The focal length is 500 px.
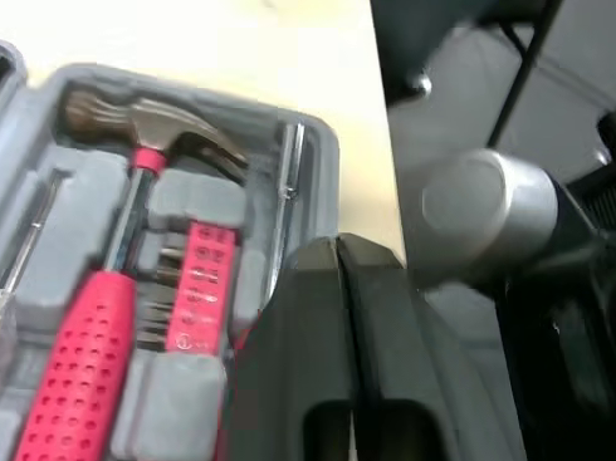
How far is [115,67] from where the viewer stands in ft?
0.629

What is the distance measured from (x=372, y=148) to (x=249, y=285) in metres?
0.092

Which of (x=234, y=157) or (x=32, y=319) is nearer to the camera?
(x=32, y=319)

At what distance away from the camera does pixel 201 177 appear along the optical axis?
0.179 metres

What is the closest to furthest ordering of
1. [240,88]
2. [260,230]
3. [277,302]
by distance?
[277,302] < [260,230] < [240,88]

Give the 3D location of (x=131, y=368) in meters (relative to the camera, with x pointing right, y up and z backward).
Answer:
(-0.051, -0.040, -0.144)

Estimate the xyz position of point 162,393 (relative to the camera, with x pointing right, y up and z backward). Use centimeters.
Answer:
(-4.1, -4.6, -14.1)

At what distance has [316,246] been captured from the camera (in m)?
0.087

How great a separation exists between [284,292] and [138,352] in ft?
0.301

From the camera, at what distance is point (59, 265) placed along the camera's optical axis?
0.498 ft

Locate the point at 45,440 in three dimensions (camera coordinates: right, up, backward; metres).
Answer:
(-0.068, -0.054, -0.129)

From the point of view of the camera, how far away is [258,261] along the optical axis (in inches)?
6.70

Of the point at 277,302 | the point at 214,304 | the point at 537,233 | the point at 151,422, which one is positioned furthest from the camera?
the point at 537,233

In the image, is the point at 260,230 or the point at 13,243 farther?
the point at 260,230

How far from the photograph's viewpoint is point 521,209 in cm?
29.8

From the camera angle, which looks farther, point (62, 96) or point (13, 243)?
point (62, 96)

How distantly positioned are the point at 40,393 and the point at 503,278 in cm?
26.2

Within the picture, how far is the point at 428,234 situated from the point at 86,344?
0.234 metres

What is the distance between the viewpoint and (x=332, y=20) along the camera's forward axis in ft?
0.854

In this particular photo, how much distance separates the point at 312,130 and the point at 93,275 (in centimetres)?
10.1

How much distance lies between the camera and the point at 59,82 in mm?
182

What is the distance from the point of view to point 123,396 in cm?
14.1

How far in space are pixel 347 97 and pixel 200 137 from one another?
80mm
